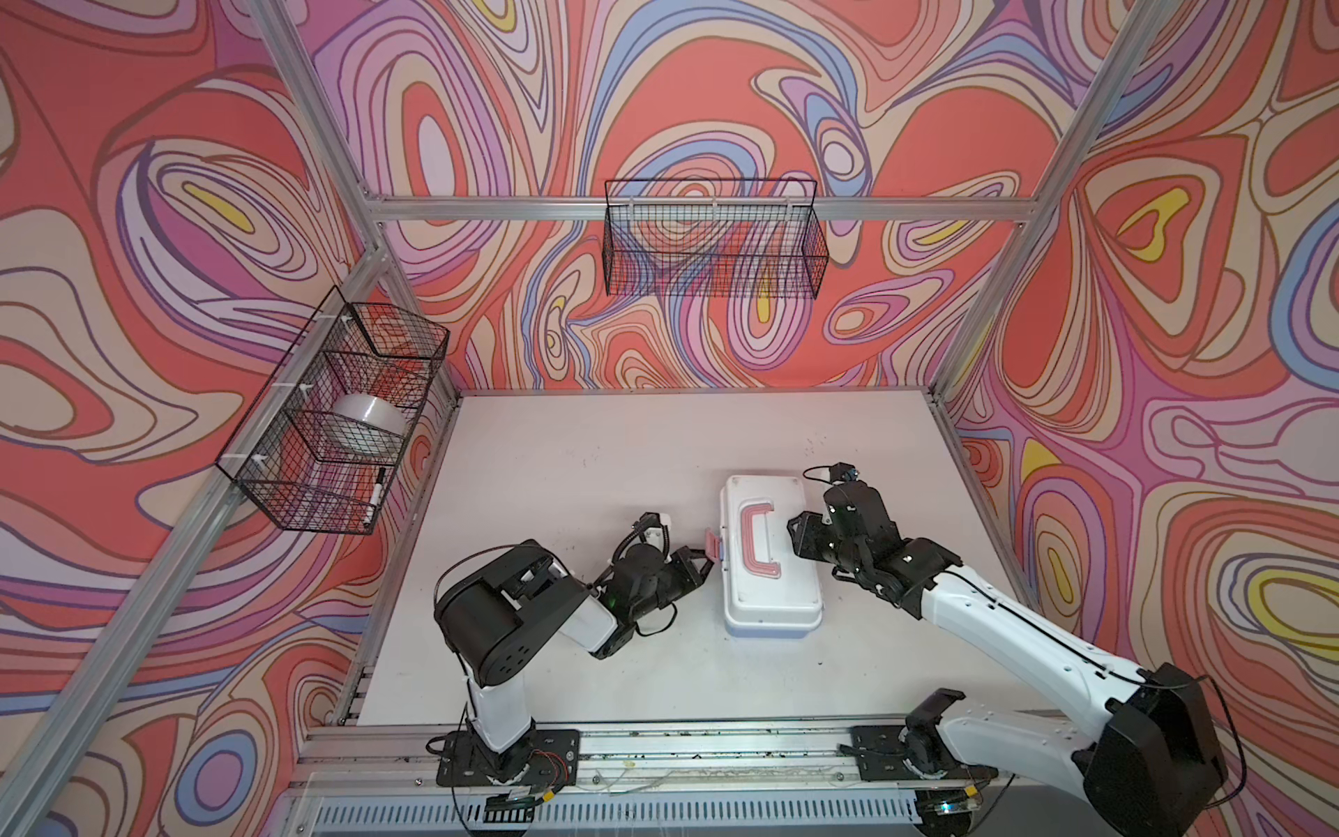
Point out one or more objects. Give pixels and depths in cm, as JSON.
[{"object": "white blue plastic tool box", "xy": [770, 590], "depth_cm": 79.0}, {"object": "grey duct tape roll", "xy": [380, 413], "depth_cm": 75.1}, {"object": "aluminium mounting rail", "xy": [787, 758], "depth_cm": 75.8}]
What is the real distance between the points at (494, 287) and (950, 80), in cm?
88.8
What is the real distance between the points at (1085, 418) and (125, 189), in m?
1.29
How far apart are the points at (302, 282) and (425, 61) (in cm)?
38.4
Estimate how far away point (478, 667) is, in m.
0.47
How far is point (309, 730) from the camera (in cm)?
76.9
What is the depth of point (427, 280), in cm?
104.1
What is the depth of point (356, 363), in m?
0.77
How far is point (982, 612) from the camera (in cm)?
51.3
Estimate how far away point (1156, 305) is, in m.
0.71
